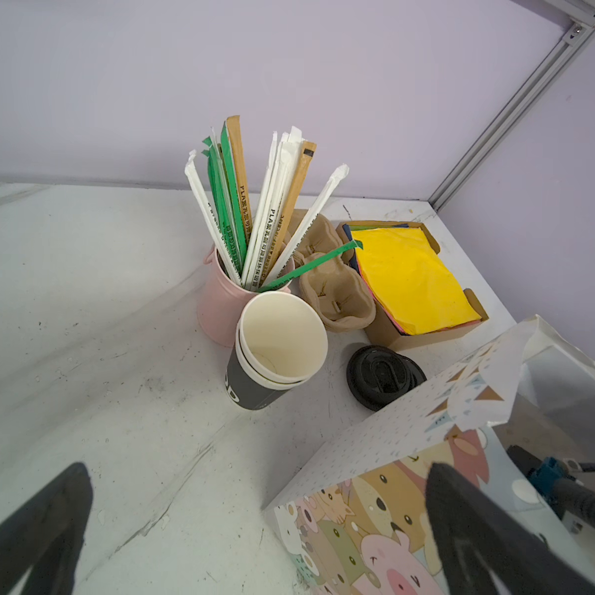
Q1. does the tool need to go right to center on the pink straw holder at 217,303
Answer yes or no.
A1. no

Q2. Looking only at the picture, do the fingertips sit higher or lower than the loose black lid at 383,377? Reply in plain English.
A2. The fingertips are lower in the picture.

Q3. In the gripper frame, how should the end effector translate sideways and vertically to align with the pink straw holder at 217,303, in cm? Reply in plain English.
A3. The sideways and vertical offset from the gripper's axis to the pink straw holder at 217,303 is 5.3 cm to the left and 9.4 cm down.

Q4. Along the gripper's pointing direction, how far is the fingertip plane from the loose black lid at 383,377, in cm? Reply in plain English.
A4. Along the gripper's pointing direction, the loose black lid at 383,377 lies ahead of the fingertips by 29.1 cm.

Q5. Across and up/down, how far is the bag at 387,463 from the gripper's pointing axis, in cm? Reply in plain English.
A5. To line the gripper up with the bag at 387,463 in its own frame, it should move 6.6 cm to the right and 6.8 cm down.

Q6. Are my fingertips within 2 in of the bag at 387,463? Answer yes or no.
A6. no

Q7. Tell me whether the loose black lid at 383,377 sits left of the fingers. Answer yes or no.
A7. no

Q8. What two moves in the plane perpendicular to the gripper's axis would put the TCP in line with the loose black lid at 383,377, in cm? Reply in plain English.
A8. To line the gripper up with the loose black lid at 383,377 in its own frame, it should move 15.9 cm to the right and 21.0 cm down.

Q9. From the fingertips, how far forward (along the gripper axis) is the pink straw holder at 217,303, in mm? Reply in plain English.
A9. Along the tool axis, the pink straw holder at 217,303 sits beyond the tool tip by 273 mm.

